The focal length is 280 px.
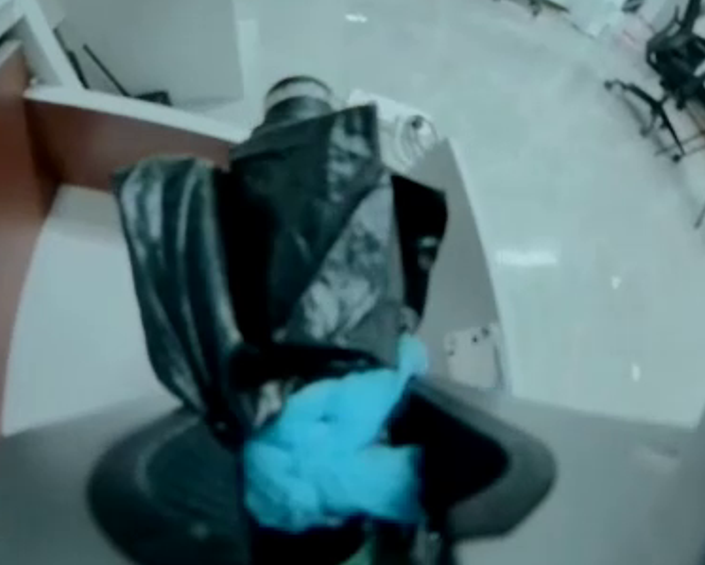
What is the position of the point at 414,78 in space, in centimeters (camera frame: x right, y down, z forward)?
(21.6, -64.1, 76.4)

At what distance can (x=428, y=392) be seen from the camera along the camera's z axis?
0.273 ft

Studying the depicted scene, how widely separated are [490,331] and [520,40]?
1.888 m

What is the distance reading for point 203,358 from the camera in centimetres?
5.8

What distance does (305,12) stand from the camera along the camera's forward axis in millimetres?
809

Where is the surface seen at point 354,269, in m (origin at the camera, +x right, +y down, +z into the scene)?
(0.001, -0.003, 0.072)

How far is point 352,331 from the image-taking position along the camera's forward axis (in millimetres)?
72

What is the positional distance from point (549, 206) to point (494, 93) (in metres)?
0.481

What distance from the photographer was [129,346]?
17.1 centimetres

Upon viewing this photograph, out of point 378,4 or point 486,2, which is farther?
point 486,2

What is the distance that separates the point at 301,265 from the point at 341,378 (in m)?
0.032

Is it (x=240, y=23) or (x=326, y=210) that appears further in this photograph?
(x=240, y=23)

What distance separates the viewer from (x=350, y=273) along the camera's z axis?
0.071 m

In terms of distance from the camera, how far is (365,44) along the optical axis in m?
0.788

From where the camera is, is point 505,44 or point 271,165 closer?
point 271,165

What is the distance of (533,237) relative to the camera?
652 millimetres

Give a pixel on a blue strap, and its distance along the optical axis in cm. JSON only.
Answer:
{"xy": [324, 448], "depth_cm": 7.1}

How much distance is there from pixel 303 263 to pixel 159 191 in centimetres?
3.9
